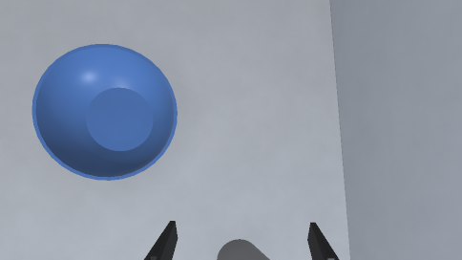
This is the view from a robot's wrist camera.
For alignment with the bowl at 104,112, how should the TCP move sideways and vertically in the tool frame, in mm? Number only. Count right and up as positive.
-140, 25

How far forward of the tool tip is the bowl, along the tool axis, in mm? Number only.
141

Relative to my gripper, is pixel 212,223 on the left or the right?
left

